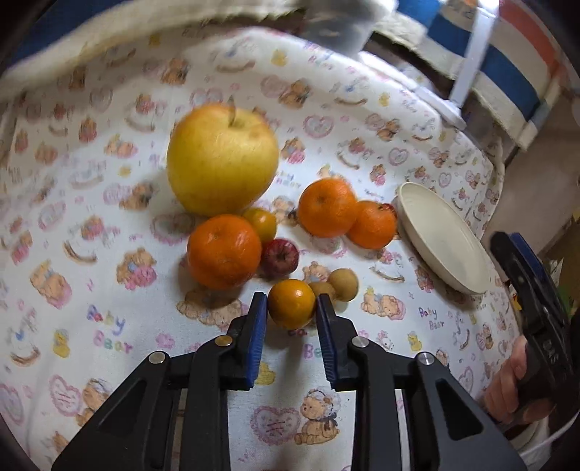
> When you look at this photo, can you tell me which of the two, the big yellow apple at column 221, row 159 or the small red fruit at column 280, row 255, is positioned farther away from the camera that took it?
the small red fruit
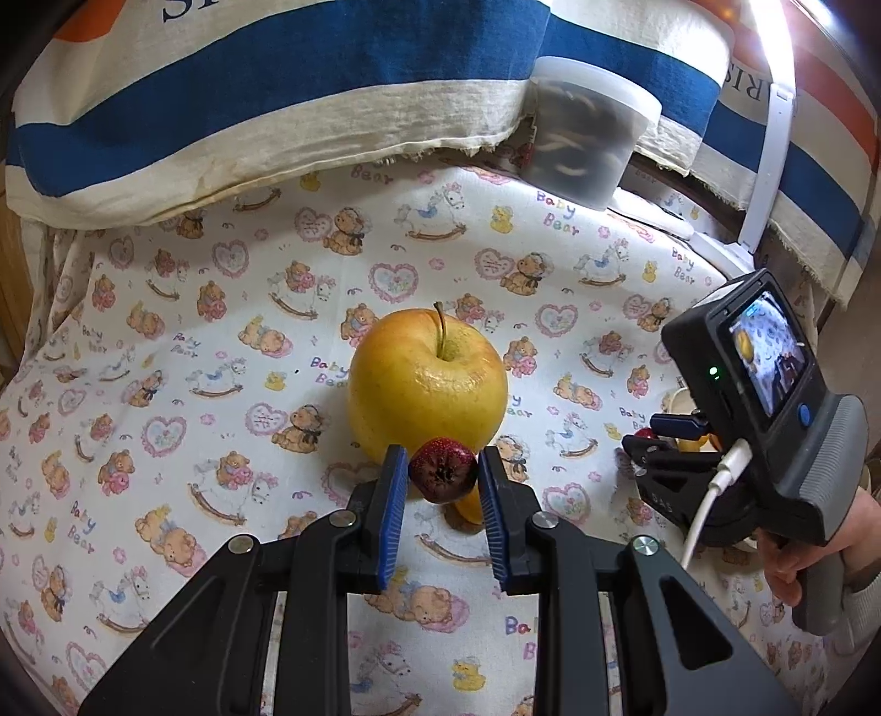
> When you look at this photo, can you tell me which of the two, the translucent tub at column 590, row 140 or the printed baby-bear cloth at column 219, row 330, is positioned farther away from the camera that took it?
the printed baby-bear cloth
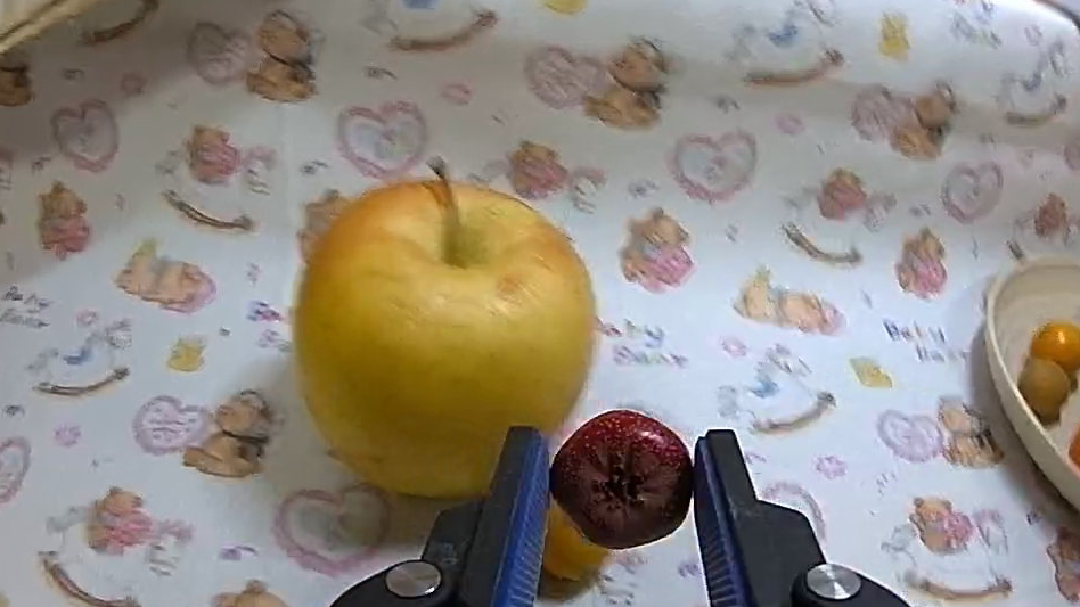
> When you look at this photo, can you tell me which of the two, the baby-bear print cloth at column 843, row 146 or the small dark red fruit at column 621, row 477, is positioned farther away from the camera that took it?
the baby-bear print cloth
